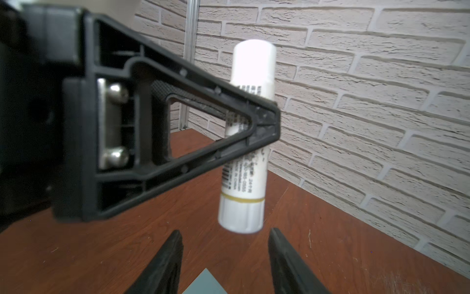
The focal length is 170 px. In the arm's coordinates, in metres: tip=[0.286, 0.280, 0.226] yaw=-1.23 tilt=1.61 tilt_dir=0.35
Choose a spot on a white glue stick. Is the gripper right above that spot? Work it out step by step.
White glue stick: at (245, 177)
Spot straight below the gripper: (223, 237)
Gap right in the picture ~ 0.004 m
Gap up in the picture ~ 0.002 m
Picture right, in the arm's axes = (cos(yaw), sin(yaw)) = (cos(-1.23), sin(-1.23)) = (0.334, -0.942)
Picture up, in the arm's axes = (-sin(yaw), cos(yaw)) = (0.942, 0.334)
Move = gap right * picture right + gap up * picture up = 0.004 * (0.334, -0.942) + 0.002 * (0.942, 0.334) = (0.003, -0.003) m
Goal = tip + move = (0.286, 0.280) + (0.003, -0.003) = (0.289, 0.277) m
Distance to move = sqrt(0.003**2 + (-0.003)**2) = 0.004 m
Lined up (within 0.02 m)? 0.004 < 0.02, so yes
